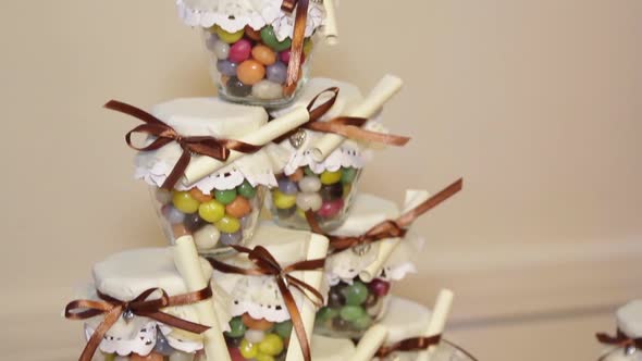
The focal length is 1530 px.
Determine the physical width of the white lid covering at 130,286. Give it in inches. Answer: About 2.8 in
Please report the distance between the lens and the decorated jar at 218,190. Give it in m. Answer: About 0.822 m
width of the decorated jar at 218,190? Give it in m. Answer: About 0.074 m
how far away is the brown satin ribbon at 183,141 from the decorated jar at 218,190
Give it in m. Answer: About 0.033 m
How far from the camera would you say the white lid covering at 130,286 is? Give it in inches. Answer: About 31.9 in
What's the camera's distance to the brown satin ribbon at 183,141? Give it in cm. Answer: About 81.3 cm
